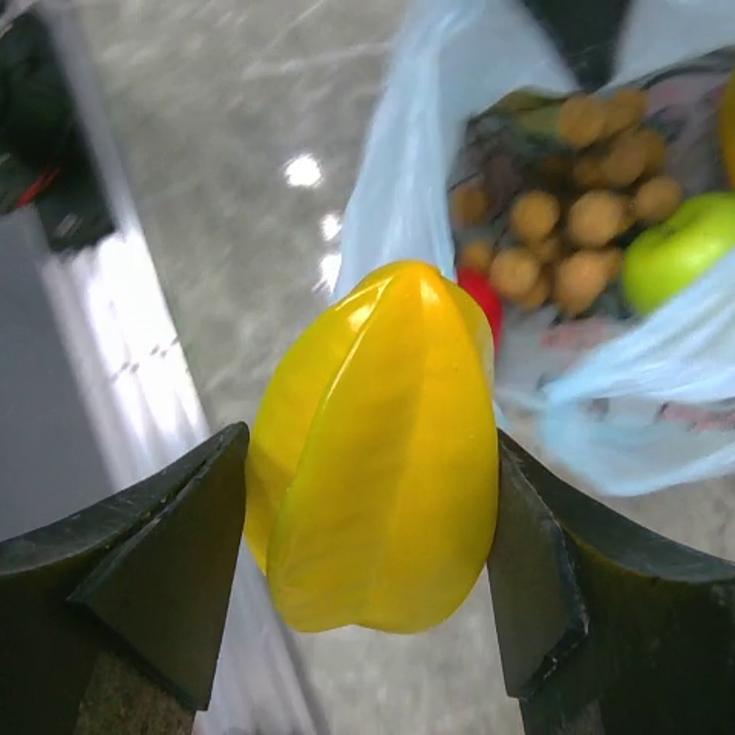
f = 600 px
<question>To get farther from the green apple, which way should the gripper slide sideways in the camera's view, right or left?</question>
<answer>left</answer>
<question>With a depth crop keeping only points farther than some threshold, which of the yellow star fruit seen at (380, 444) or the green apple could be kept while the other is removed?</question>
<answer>the green apple</answer>
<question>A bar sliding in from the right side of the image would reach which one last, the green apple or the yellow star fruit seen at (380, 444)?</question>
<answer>the yellow star fruit</answer>
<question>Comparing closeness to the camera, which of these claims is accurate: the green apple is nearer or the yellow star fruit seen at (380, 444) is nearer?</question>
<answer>the yellow star fruit is nearer</answer>
